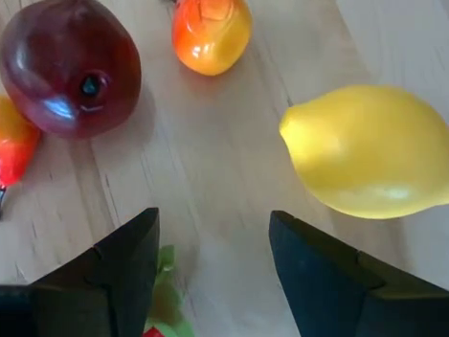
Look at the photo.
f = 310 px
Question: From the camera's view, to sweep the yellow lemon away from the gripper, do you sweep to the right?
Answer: Yes

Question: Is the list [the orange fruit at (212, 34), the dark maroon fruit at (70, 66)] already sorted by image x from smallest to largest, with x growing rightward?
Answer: No

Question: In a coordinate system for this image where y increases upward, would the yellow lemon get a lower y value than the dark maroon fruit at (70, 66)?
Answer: Yes

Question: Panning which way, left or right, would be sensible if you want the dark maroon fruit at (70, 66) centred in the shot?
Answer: Left

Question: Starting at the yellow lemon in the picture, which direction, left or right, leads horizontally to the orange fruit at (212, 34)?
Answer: Left

